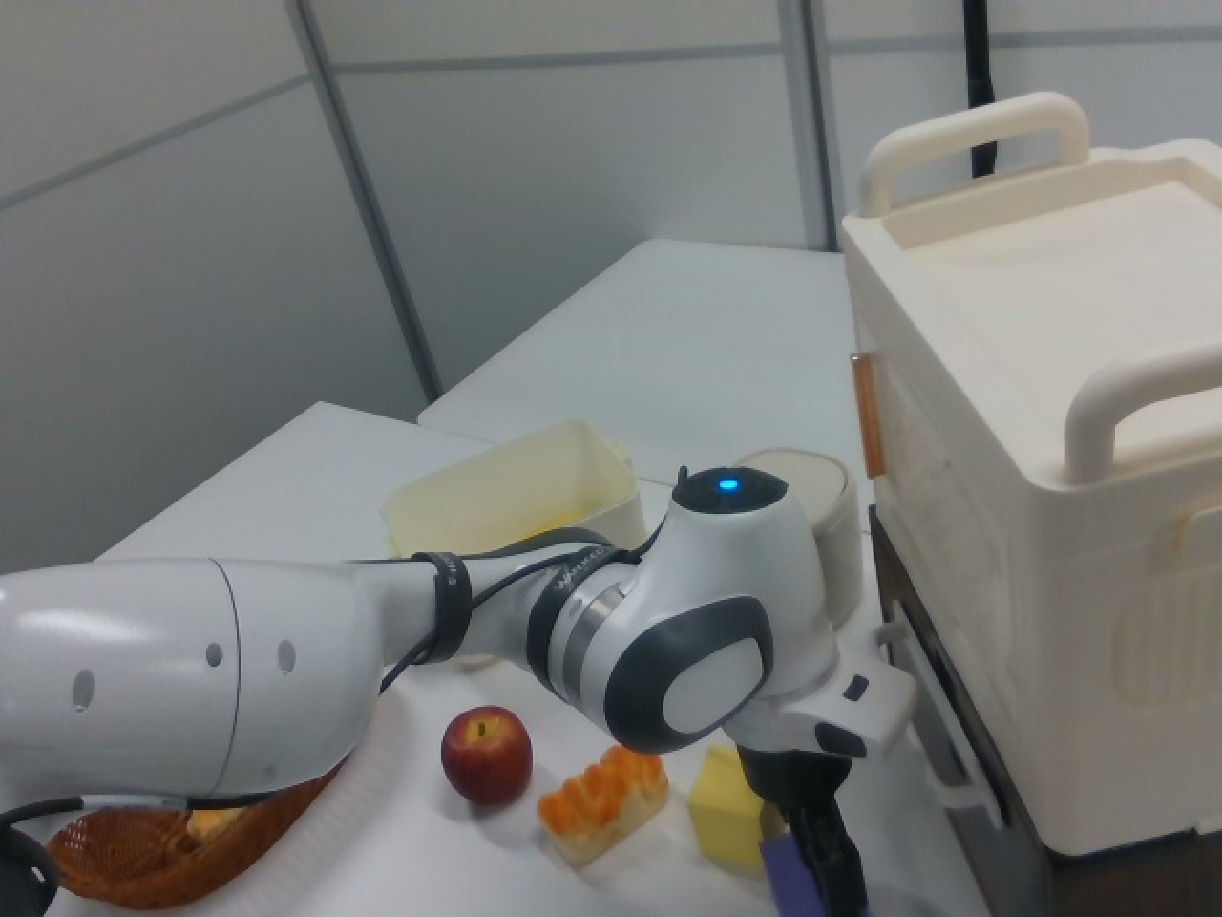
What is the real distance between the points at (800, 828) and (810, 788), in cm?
5.5
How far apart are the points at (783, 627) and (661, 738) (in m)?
0.102
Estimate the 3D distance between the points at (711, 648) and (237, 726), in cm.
26.1
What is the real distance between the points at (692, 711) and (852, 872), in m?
0.199
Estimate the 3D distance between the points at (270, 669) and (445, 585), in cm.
18.8
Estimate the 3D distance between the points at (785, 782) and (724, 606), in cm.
16.7
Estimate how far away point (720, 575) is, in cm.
66.3
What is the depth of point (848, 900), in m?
0.775
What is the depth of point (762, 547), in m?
0.668
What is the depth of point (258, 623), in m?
0.511
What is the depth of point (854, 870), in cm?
75.5
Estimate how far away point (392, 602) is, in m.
0.652
